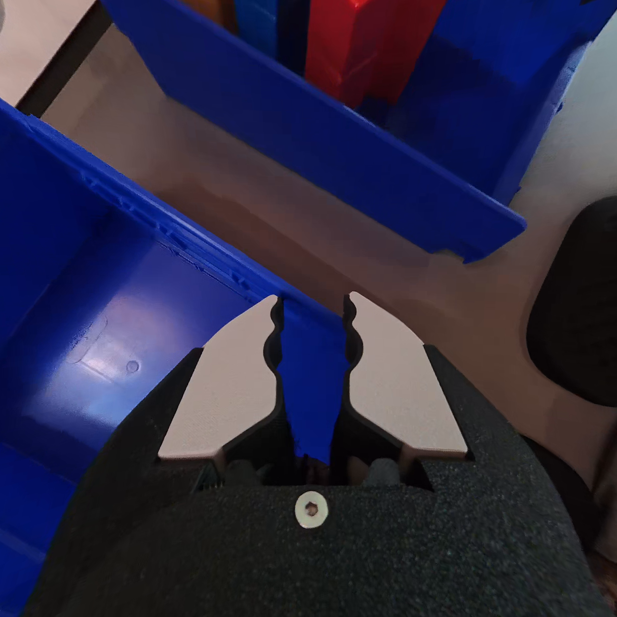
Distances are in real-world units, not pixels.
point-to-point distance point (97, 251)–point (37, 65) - 155 millimeters
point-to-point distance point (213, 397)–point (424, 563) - 58 millimeters
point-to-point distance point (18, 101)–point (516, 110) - 419 millimeters
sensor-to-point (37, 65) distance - 228 millimeters
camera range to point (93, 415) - 208 millimeters
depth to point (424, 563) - 42 millimeters
